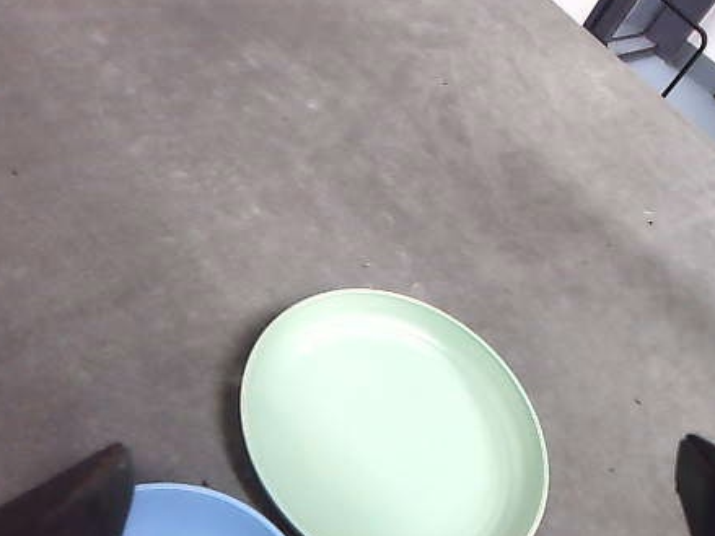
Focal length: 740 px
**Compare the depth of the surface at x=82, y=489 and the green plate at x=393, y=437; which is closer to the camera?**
The surface at x=82, y=489.

